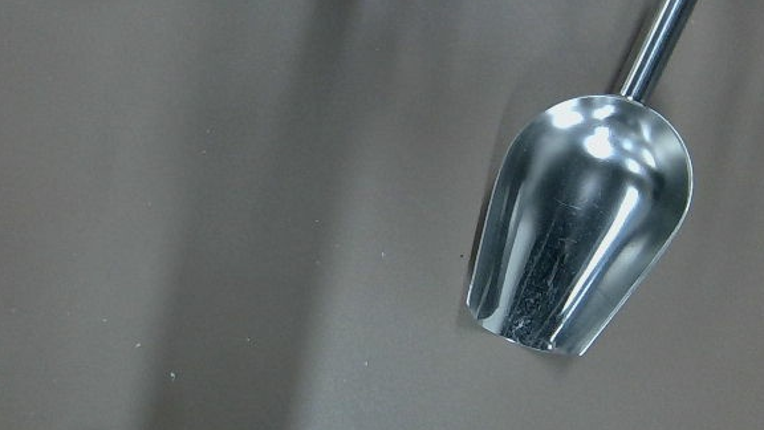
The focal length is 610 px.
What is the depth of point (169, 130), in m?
0.361
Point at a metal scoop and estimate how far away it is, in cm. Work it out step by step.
Pixel: (592, 190)
Opposite edges: (568, 100), (690, 194)
Apparent span = √((690 - 568)² + (194 - 100)²) = 154 px
Physical span ≈ 7.9 cm
Depth = focal length · physical span / apparent span = 610 · 7.9 / 154 = 31.3 cm
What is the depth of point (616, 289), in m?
0.330
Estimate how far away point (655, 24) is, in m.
0.311
